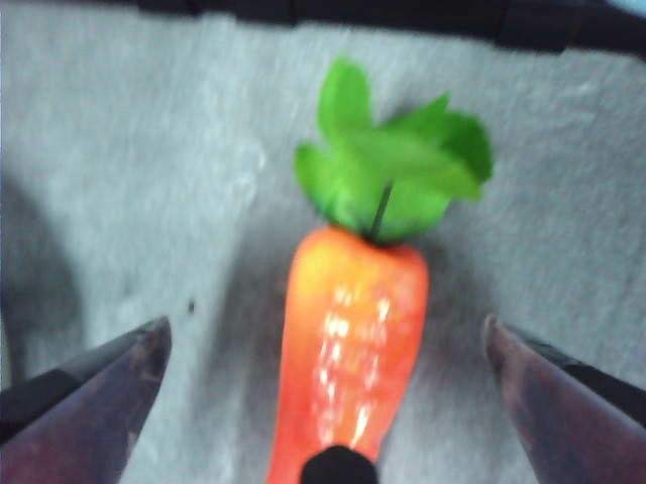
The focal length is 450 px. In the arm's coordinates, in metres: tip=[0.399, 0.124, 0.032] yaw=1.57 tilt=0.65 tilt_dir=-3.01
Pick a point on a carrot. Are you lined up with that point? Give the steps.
Carrot: pixel (353, 334)
Where the gripper would land, going straight down: (330, 328)
Offset right in the image ~ 0.008 m
Offset up in the image ~ -0.003 m
Image right, in the arm's axes = (cos(yaw), sin(yaw)) = (cos(1.57), sin(1.57)) = (0.001, 1.000)
Image up, in the arm's axes = (-sin(yaw), cos(yaw)) = (-1.000, 0.001)
Move = offset right * image right + offset up * image up = 0.008 * (0.001, 1.000) + (-0.003) * (-1.000, 0.001) = (0.003, 0.008) m
Goal = tip + move = (0.399, 0.124) + (0.003, 0.008) = (0.402, 0.132) m
Distance to move = sqrt(0.003**2 + 0.008**2) = 0.009 m
Lined up (within 0.02 m)? 0.009 < 0.02, so yes
